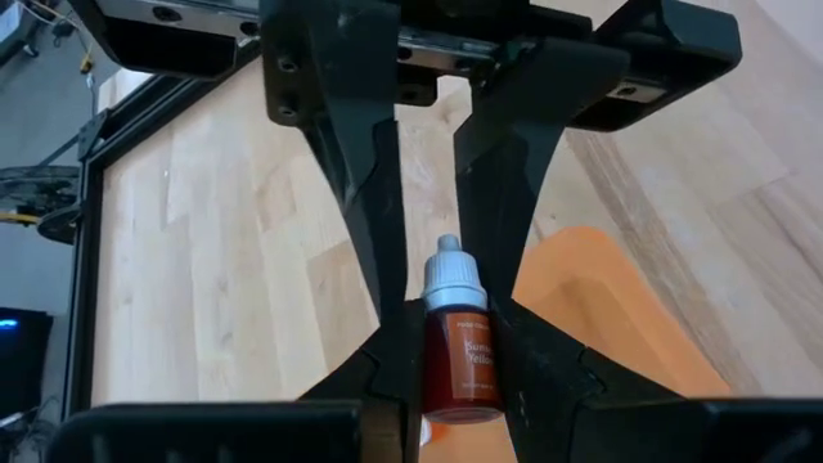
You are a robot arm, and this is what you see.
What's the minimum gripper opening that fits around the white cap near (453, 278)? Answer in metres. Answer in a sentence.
To fit around the white cap near (453, 278), the fingers should spread 0.013 metres.
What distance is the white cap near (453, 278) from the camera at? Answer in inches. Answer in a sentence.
The camera is separated from the white cap near (453, 278) by 3.9 inches.
